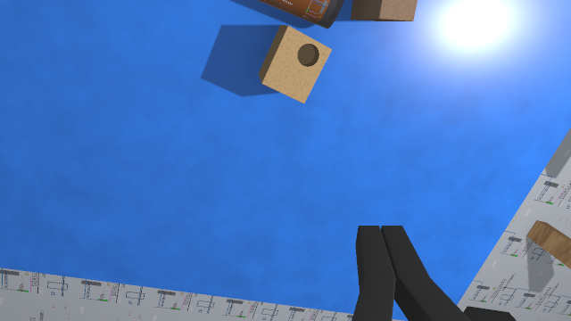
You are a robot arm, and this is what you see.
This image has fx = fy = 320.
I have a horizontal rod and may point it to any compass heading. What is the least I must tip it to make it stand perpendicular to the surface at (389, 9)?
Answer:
About 90 deg
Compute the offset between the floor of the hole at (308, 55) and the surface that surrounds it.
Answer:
About 2.4cm
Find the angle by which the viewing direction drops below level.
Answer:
About 66 deg
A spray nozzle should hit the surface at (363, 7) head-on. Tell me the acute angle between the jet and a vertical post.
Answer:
About 90 deg
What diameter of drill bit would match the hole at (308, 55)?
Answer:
About 2.5cm
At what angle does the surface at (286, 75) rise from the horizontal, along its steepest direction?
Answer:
About 0 deg
